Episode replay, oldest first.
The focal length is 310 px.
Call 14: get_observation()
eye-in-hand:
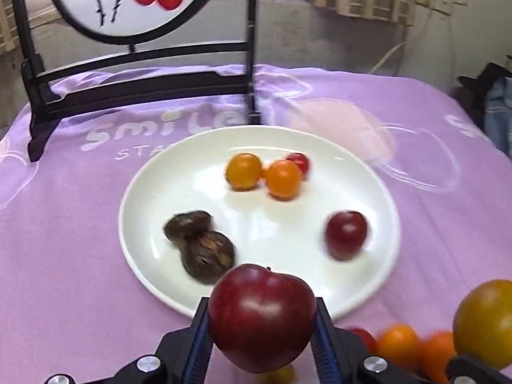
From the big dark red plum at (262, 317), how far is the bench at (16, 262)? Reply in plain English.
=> Around 295 mm, point to point.
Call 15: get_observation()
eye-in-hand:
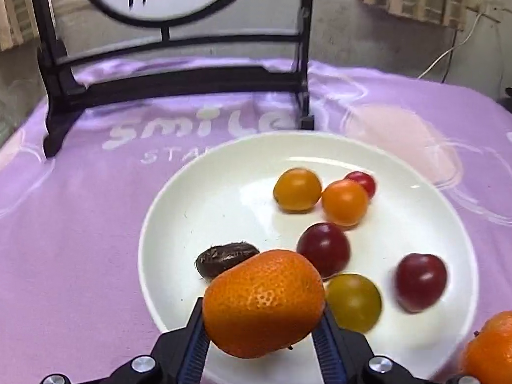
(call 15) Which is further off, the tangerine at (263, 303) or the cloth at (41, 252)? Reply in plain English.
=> Looks like the cloth.
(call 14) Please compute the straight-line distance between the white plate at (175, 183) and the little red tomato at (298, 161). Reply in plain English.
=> Looks like 133 mm.
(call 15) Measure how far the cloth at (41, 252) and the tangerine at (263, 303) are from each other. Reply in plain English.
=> ~245 mm
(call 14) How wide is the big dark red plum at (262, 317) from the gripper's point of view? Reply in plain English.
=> 37 mm wide.
